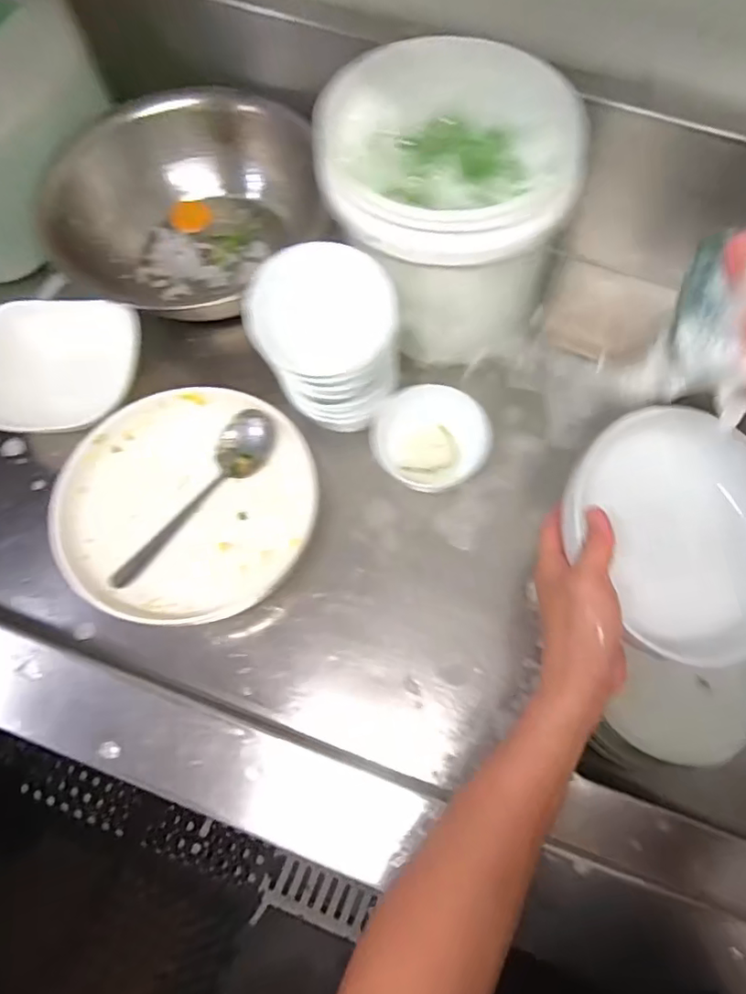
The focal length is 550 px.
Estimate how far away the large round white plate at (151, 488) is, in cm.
52.3
